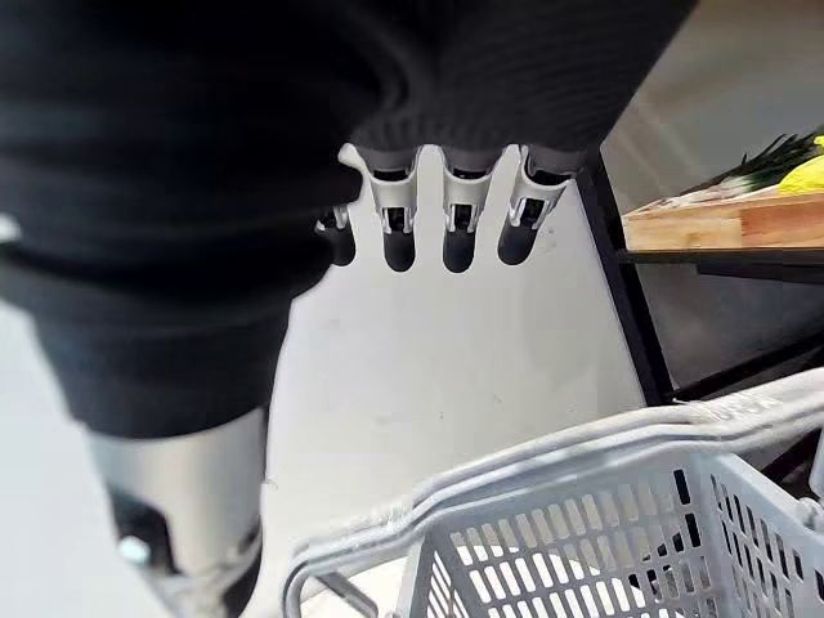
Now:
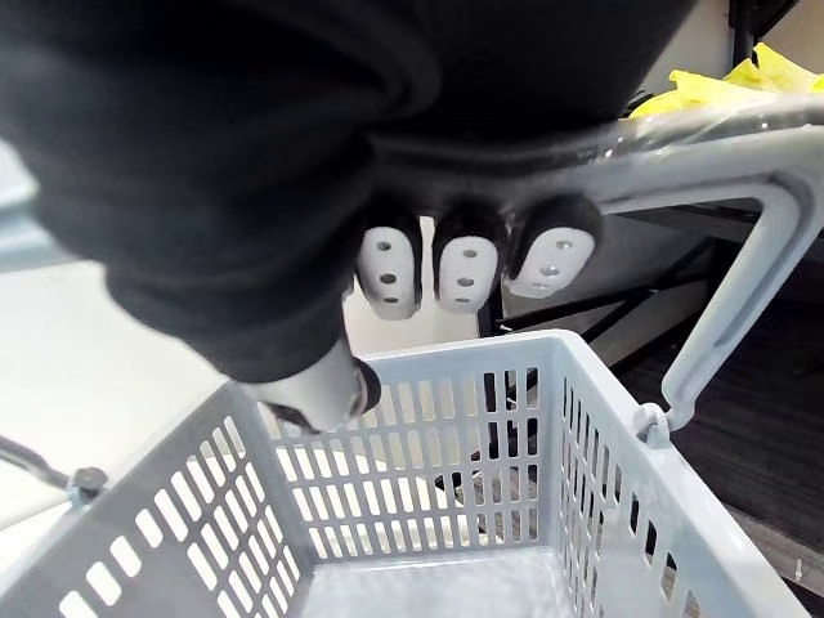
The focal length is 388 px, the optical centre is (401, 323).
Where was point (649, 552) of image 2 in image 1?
out of view
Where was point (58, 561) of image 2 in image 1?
out of view
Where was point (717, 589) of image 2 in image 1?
out of view
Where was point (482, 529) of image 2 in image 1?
out of view
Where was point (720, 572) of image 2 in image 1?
out of view
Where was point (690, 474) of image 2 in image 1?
out of view
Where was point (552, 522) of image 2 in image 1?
out of view
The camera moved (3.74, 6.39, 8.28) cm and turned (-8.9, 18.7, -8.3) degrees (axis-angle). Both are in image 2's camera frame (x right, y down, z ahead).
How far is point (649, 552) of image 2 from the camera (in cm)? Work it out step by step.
Same point in image 1: out of view, so can't triangulate
Depth ≈ 15.1 cm
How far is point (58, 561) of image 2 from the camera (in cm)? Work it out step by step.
Same point in image 1: out of view, so can't triangulate
Depth ≈ 14.5 cm
